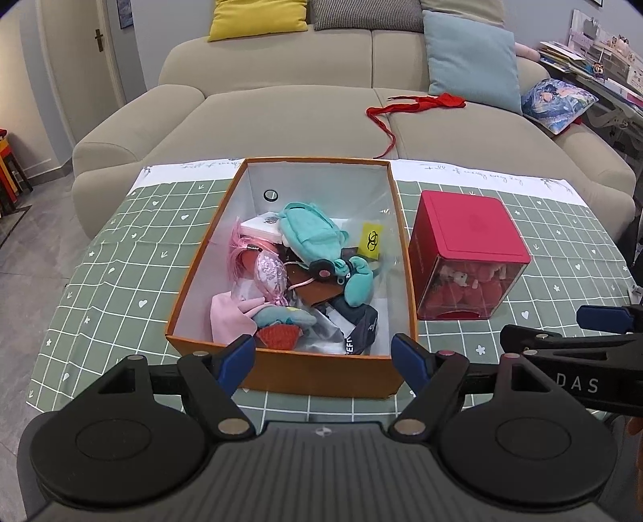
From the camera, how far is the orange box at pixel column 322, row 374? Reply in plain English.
The camera is 24.9 cm from the orange box at pixel column 322, row 374.

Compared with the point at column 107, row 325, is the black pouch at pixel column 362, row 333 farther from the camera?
no

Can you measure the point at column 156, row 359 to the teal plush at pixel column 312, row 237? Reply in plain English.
Roughly 25.2 cm.

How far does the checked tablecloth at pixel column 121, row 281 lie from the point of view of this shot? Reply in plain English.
Somewhere near 40.5 cm.

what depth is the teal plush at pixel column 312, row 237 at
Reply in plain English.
I'd estimate 36.3 cm.

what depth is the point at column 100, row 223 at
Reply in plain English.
Roughly 78.0 cm from the viewpoint.

